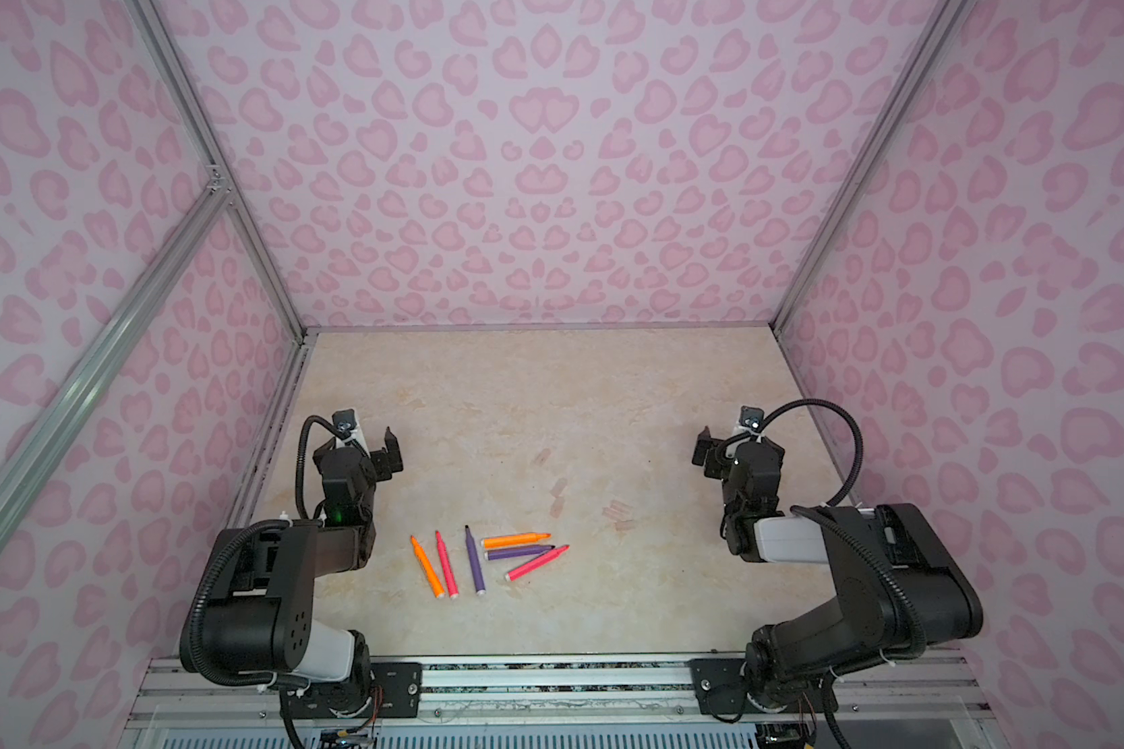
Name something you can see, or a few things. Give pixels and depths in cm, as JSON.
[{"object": "diagonal aluminium frame bar", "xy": [27, 470], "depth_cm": 54.8}]
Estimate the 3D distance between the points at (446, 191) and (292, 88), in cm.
30.7
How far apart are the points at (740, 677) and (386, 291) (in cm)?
99.9
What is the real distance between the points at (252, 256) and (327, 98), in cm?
37.8
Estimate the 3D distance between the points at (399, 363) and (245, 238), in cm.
40.7
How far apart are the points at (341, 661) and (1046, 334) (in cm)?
99.8
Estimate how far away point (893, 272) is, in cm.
91.0
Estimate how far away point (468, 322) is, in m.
1.261
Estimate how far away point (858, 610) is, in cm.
47.5
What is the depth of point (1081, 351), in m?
0.622
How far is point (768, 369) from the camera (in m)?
1.154
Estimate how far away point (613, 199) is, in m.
1.020
